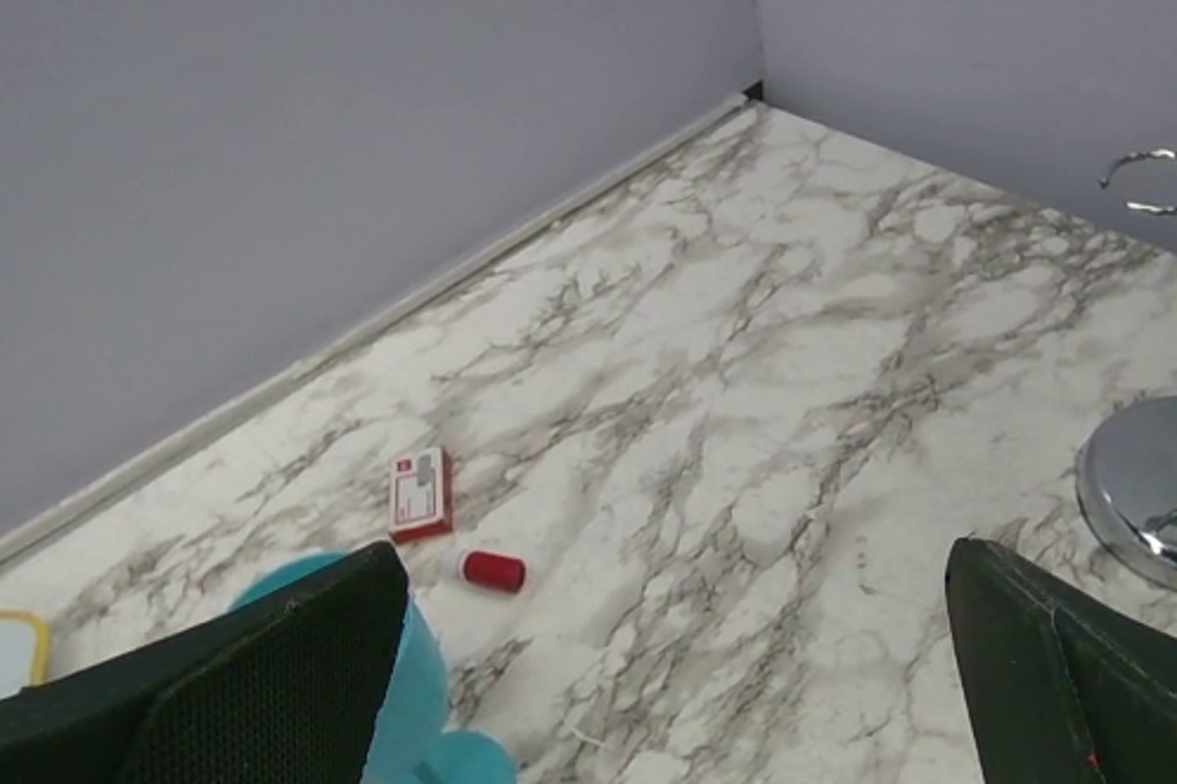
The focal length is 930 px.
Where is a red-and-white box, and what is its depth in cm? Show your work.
Location: (420, 486)
Edge pixels: (389, 495), (451, 495)
Size in pixels = 451 − 389 = 62 px
True size ≈ 4.3 cm
Depth = focal length × true size / size in pixels = 930 × 4.3 / 62 = 64.5 cm
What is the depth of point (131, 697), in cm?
8.3
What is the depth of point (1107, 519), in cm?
54.5
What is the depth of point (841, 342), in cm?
69.2
